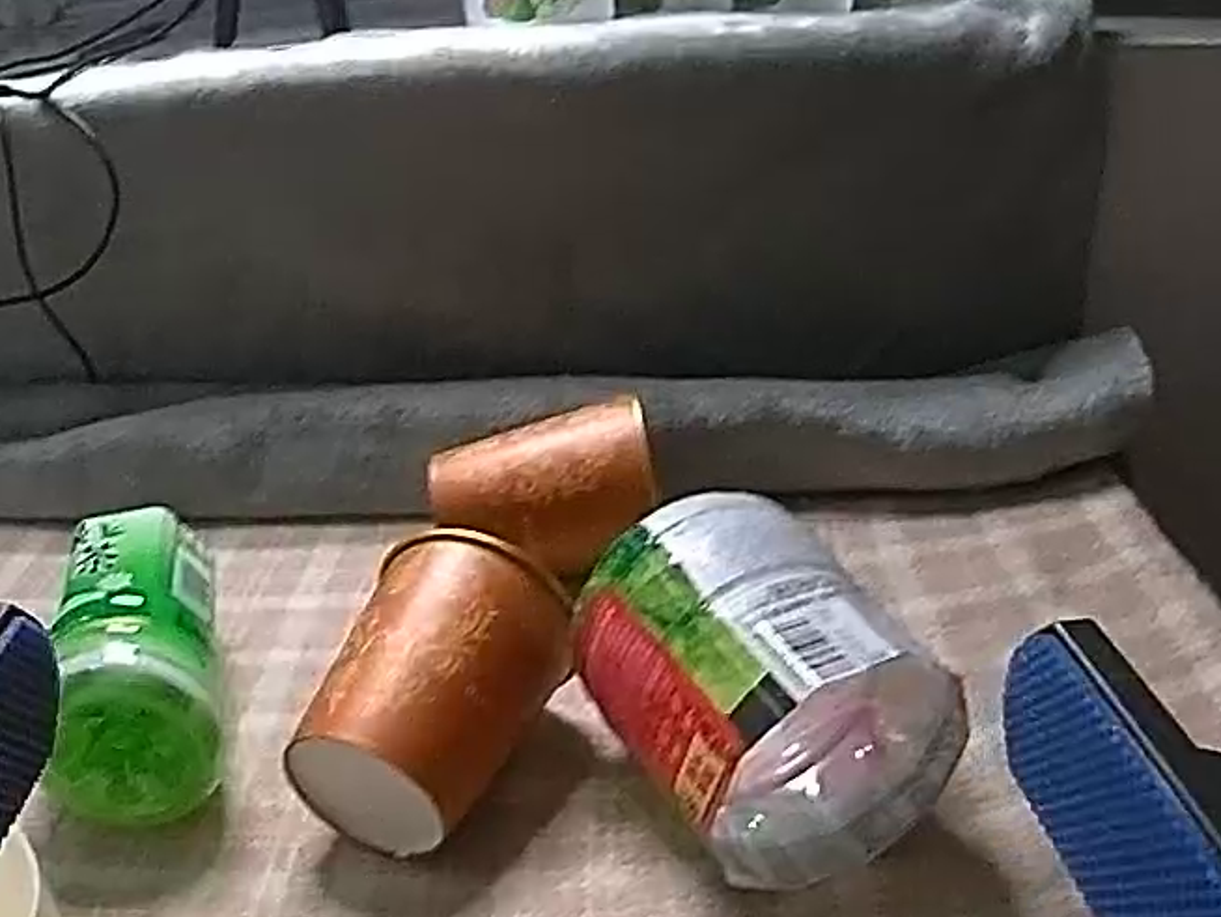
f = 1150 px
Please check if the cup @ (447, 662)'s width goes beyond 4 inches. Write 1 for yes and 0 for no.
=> 0
